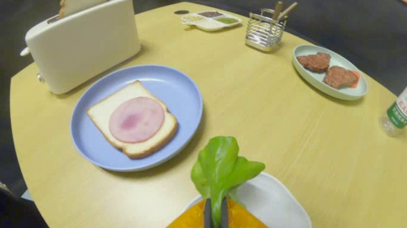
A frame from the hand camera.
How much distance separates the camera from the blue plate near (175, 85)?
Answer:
Around 12.8 inches
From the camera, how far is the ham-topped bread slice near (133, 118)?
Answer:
Around 10.3 inches
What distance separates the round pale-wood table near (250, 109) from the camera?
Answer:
Around 12.4 inches
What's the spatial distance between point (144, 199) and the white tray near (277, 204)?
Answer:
Around 6.4 inches
